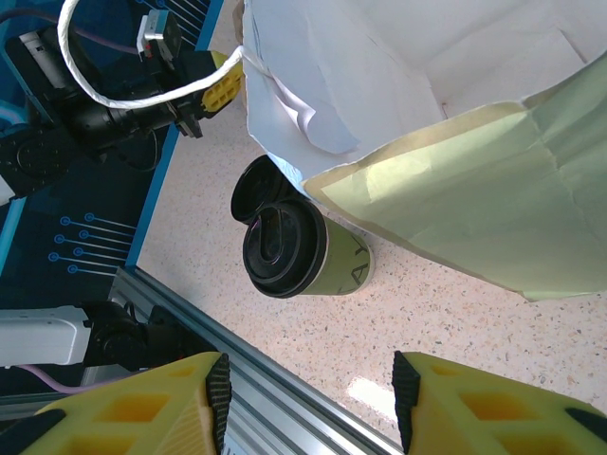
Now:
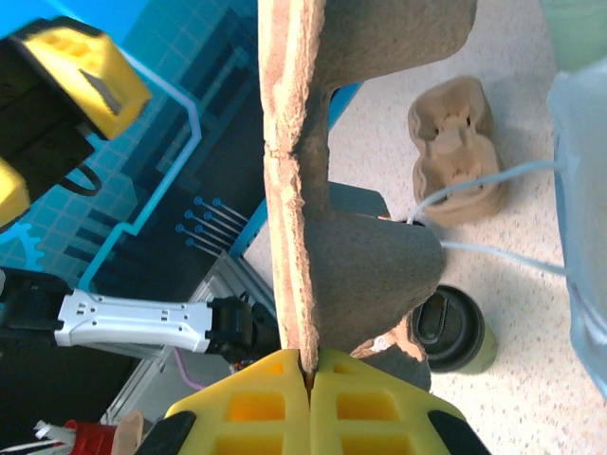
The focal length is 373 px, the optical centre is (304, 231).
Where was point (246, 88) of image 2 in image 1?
hidden
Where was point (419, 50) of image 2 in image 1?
moved
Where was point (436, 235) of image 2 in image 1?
hidden
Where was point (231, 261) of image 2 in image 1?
[128, 275]
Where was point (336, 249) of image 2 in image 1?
moved
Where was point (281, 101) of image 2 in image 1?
moved
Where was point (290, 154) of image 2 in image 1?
moved
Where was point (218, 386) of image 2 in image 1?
on the gripper
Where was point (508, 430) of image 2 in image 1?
[400, 334]
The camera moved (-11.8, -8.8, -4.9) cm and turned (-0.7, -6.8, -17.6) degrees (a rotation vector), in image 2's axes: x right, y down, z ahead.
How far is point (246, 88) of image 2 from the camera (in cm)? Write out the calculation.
In image 1: hidden, so can't triangulate
Estimated depth ≈ 77.4 cm
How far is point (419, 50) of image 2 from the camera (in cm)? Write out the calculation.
In image 1: it moved, so can't triangulate
Estimated depth ≈ 8.1 cm
